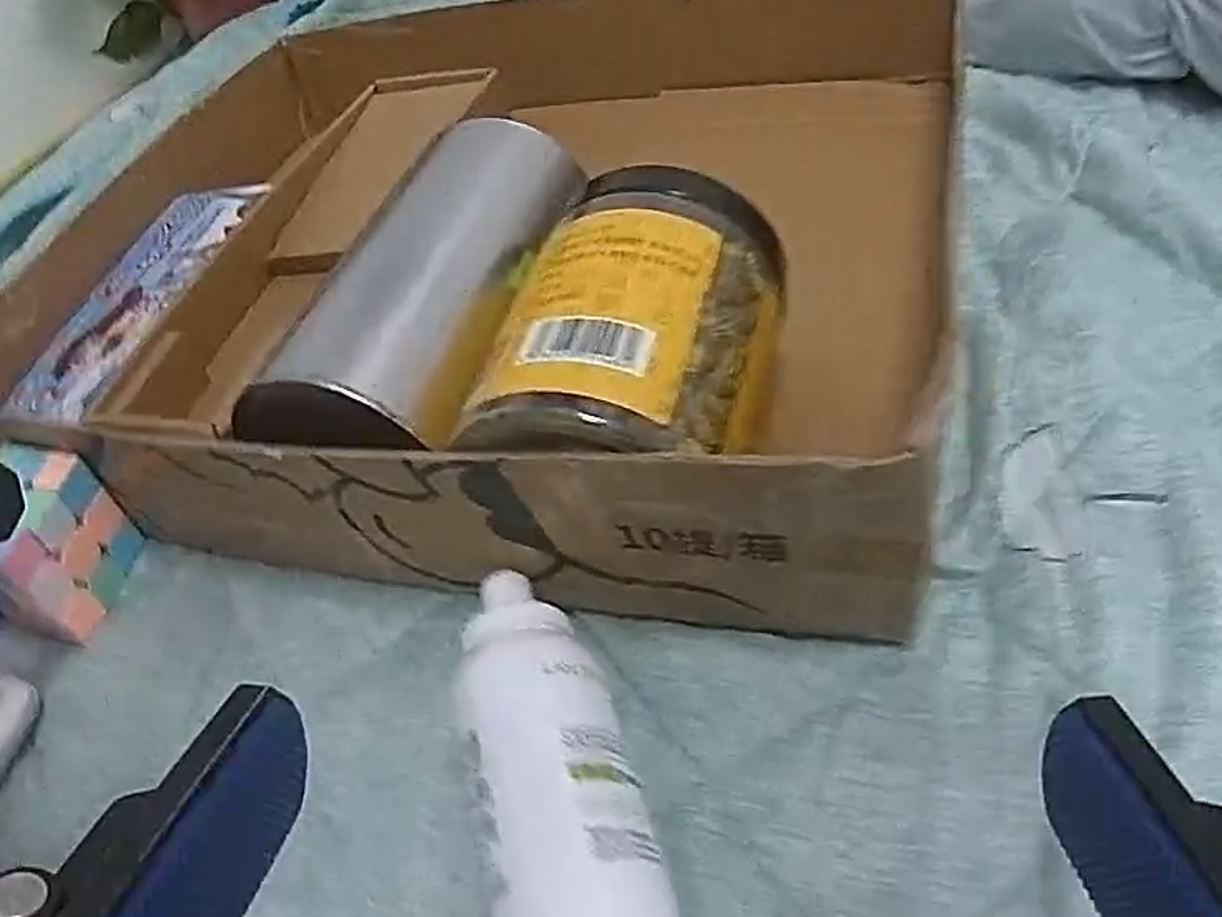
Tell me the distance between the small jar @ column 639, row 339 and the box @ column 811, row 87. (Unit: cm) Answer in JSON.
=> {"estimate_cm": 28.1}
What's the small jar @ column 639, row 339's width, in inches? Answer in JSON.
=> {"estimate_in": 3.1}
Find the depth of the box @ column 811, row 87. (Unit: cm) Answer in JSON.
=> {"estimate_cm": 46.0}
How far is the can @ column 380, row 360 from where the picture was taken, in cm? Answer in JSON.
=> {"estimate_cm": 26.0}
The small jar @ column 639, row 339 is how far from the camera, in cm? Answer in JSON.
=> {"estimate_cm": 23.6}
